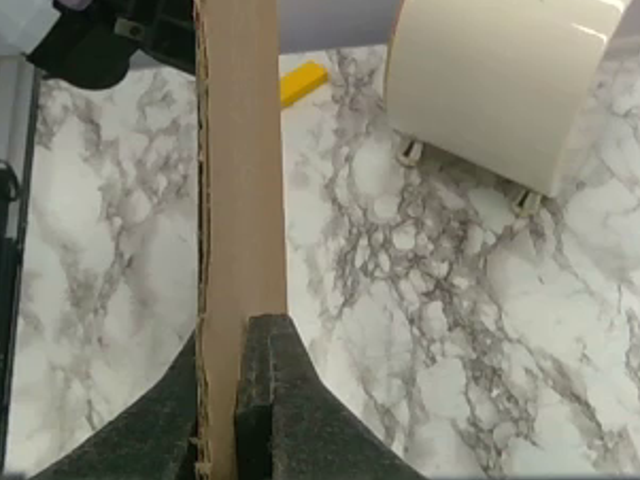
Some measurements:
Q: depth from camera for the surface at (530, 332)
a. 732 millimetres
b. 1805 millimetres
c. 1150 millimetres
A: a
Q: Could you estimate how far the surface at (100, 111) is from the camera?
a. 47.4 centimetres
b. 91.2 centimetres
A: b
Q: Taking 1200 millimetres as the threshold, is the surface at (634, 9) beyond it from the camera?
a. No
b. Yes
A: a
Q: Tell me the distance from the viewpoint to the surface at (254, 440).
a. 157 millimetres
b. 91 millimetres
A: b
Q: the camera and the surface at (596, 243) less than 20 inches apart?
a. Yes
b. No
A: b
